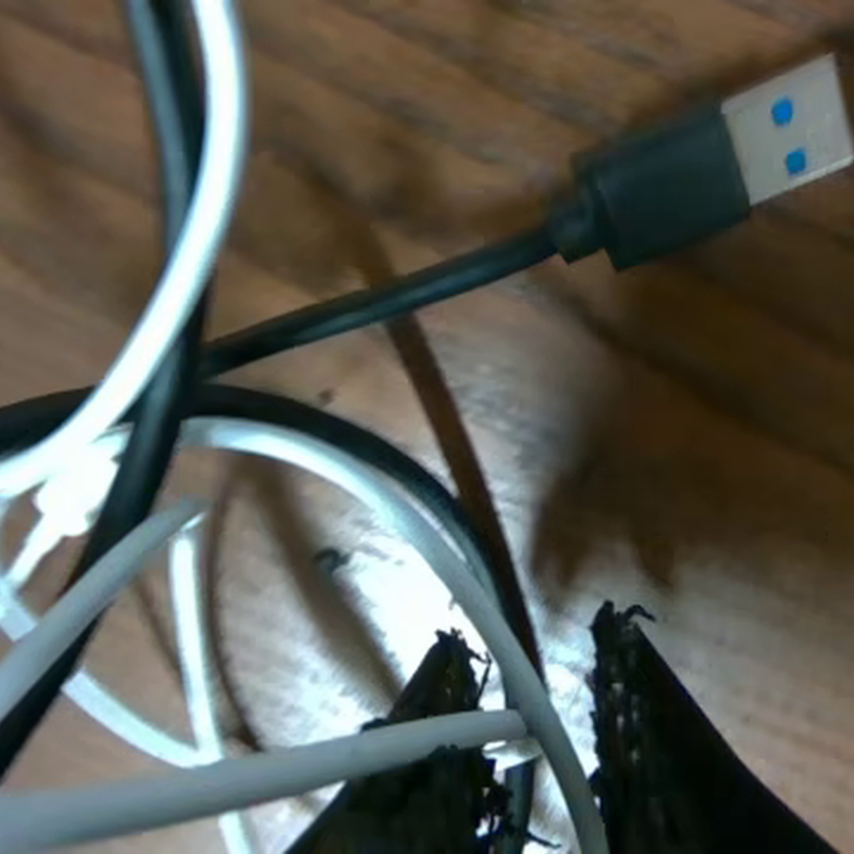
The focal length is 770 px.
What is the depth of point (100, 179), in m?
0.119
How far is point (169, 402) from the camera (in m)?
0.091
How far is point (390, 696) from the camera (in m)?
0.126
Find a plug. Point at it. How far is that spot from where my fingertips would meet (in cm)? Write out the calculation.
Where the fingertips would meet: pixel (513, 706), depth ~ 9.5 cm
Plug: pixel (677, 179), depth ~ 9.6 cm
Forward = object depth - fingertip depth = 9.6 - 9.5 = 0.1 cm
Right of the fingertips ~ 2.1 cm
Down from the fingertips ~ -6.6 cm
Total distance = sqrt(forward**2 + right**2 + down**2) = sqrt(0.1**2 + 2.1**2 + (-6.6)**2) = 6.9 cm
